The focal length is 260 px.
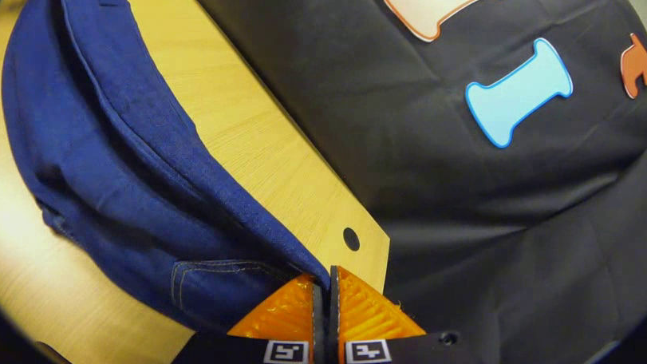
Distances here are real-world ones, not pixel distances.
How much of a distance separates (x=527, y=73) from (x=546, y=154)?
0.222 meters

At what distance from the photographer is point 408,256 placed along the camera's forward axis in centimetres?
66.6

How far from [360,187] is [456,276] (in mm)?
426

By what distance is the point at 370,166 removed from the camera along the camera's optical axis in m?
0.540

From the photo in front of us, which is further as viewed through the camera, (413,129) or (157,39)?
(413,129)

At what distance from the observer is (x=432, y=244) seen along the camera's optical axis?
638 mm

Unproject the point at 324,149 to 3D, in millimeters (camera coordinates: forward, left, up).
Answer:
(550, -2, 79)

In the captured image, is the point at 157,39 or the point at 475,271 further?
the point at 475,271

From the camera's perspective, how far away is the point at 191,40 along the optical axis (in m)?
0.348

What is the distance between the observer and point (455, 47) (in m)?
0.353

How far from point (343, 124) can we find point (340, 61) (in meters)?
0.145

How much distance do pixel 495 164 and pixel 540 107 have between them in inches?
7.11

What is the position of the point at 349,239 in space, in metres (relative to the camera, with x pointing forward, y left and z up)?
(0.485, -0.051, -0.127)

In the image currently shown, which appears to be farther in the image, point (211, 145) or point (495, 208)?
point (495, 208)

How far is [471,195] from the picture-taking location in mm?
534

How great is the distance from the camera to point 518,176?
1.551 ft

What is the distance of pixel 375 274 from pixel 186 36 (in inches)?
25.15

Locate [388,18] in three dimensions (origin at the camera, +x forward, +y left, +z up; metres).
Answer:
(0.348, -0.114, 0.319)

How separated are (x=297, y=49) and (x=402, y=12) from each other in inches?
8.37

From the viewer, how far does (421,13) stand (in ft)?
1.081

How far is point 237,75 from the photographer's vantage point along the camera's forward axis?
42.5 centimetres
